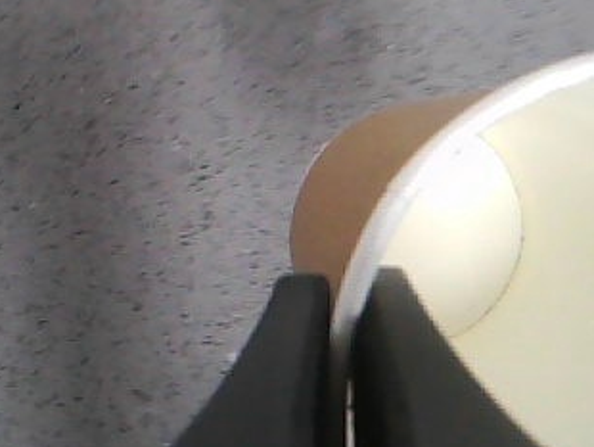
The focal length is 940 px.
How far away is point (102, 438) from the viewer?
34.5cm

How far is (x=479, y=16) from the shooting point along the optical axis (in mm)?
385

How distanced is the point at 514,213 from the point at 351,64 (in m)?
0.17

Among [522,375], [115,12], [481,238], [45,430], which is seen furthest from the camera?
[115,12]

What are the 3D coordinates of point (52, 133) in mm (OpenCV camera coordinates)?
(-92, -34, 362)

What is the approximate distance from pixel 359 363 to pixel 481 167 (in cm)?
11.8

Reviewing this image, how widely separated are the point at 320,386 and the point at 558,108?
3.61 inches

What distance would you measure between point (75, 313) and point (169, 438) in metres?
0.06

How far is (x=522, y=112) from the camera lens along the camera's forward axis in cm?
18.5

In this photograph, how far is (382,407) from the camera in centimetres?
9.2

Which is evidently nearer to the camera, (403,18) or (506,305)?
(506,305)

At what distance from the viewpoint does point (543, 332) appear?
198 millimetres

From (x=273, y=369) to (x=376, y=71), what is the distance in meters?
0.29

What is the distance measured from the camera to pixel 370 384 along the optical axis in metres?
0.10

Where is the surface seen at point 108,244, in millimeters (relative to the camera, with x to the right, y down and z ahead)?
(-69, 7, 357)

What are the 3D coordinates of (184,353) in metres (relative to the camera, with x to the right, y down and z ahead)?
(-0.040, 0.046, 0.352)

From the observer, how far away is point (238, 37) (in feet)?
1.23

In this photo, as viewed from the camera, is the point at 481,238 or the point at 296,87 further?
the point at 296,87

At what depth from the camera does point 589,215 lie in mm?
188

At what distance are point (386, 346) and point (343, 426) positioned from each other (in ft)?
0.05

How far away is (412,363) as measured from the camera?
0.309 ft

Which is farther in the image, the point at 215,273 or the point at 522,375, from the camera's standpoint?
the point at 215,273

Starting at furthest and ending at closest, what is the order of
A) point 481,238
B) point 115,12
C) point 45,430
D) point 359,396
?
point 115,12, point 45,430, point 481,238, point 359,396
